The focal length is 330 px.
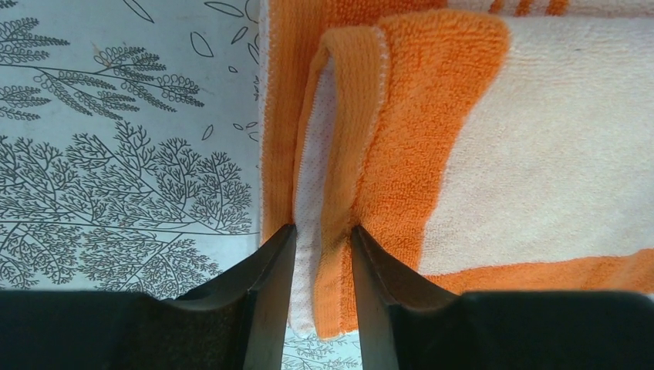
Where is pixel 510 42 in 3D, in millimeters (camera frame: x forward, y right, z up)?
(107, 59, 48)

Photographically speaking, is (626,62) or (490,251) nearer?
(626,62)

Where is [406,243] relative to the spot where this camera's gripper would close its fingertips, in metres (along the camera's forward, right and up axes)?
(0.004, 0.038, -0.006)

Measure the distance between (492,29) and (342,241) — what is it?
0.10 m

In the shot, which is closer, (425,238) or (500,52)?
(500,52)

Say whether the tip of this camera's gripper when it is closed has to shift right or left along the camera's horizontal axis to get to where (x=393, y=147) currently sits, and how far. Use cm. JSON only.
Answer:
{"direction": "right", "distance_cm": 2.6}

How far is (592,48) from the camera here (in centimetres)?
11.4

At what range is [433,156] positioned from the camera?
12.9cm

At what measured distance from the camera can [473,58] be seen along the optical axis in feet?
0.35

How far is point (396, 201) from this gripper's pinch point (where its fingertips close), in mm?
36

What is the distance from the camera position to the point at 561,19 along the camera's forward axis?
11.0cm

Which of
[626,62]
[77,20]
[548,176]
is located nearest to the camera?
[77,20]

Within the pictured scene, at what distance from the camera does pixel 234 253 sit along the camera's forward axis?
0.548 feet

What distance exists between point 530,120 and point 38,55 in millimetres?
172

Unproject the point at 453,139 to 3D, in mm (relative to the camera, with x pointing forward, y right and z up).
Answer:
(126, 48, 19)

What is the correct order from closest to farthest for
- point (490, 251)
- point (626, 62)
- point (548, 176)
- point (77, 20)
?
point (77, 20), point (626, 62), point (548, 176), point (490, 251)

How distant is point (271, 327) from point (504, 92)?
11.0 cm

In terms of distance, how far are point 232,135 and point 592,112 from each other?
143 millimetres

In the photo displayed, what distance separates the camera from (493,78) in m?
0.11

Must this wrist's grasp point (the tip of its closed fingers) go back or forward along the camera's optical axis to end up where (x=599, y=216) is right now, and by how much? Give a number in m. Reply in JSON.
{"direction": "forward", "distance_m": 0.023}

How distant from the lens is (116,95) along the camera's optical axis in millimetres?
113

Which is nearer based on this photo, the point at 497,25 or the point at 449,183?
the point at 497,25

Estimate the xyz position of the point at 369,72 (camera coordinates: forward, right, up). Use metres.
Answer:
(0.103, 0.013, 0.036)

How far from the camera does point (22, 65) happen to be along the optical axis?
10.2 centimetres

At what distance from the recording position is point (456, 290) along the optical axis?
181mm

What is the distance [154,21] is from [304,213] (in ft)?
0.28

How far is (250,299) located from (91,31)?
9.6cm
